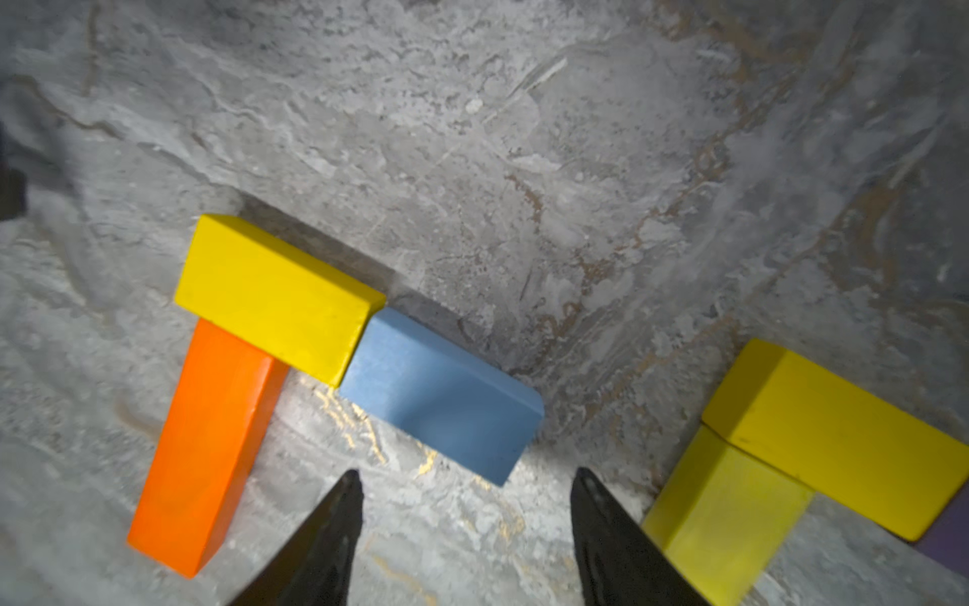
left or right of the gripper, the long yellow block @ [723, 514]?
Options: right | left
right

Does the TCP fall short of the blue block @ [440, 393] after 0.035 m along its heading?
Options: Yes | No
No

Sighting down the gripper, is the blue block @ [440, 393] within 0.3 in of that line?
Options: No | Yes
No

